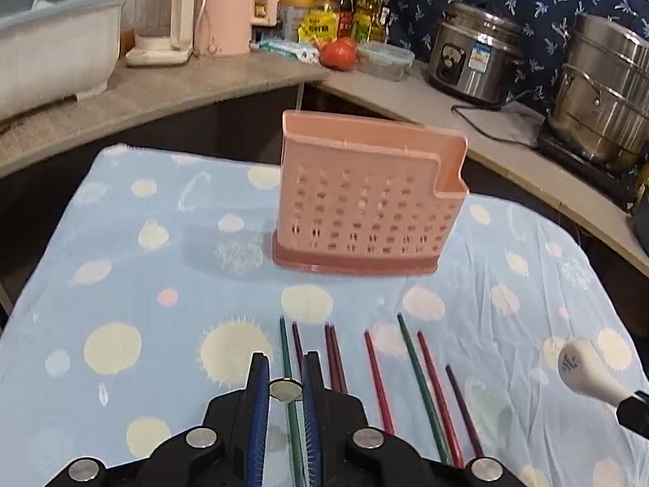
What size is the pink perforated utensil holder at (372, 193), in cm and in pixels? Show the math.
True span ≈ 16.0 cm
Edges: (365, 274), (378, 119)
Span in pixels = √((378 − 365)² + (274 − 119)²) = 156 px
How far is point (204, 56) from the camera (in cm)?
79.7
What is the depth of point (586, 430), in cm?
26.4
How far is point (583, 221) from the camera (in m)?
0.541
